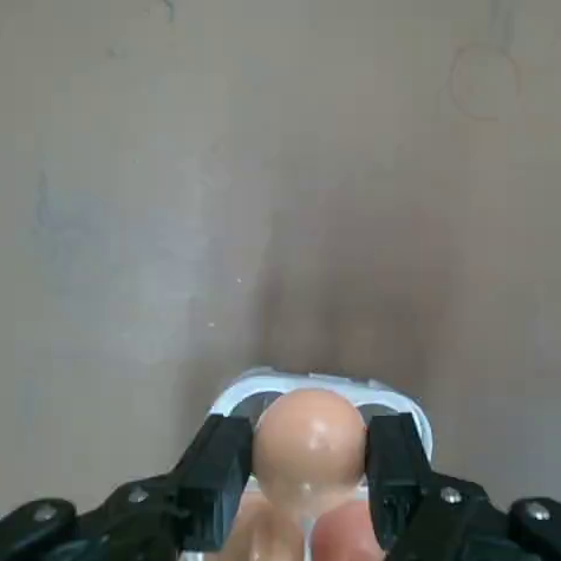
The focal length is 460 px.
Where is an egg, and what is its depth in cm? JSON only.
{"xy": [308, 442], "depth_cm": 12.4}
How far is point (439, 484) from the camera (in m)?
0.100
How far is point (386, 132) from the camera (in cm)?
24.0
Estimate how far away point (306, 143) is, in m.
0.234
